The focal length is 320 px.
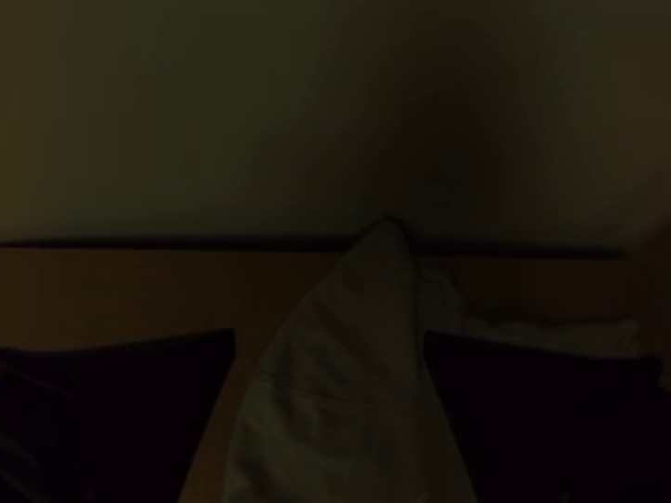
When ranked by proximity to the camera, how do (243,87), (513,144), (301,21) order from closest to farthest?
(301,21)
(243,87)
(513,144)

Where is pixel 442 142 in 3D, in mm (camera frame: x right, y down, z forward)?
(91, -92, 253)

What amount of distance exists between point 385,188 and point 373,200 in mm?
18

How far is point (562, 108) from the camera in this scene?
222mm

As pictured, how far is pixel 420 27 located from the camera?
0.538 ft

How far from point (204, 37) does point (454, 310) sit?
0.333m

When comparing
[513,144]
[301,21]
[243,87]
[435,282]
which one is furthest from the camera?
[435,282]

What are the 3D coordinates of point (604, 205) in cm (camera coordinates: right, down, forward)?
(41.6, -7.3, 36.5)

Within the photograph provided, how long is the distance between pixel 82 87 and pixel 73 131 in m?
0.043

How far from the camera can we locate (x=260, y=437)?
212 mm

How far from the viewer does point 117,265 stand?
0.270m

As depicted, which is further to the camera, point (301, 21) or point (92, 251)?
point (92, 251)

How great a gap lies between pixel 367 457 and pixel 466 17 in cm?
32.9

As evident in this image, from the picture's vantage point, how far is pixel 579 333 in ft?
1.162

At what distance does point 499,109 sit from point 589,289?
397 millimetres

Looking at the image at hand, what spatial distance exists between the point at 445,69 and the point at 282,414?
0.931 ft

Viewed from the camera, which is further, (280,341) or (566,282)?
(566,282)

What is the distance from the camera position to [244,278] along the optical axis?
0.977 ft

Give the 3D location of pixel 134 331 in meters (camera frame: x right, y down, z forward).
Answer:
(-0.178, 0.071, 0.241)

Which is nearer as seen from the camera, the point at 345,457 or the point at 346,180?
the point at 345,457

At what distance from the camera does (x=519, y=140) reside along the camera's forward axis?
255mm

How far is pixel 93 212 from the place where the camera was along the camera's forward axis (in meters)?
0.246

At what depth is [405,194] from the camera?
0.993ft
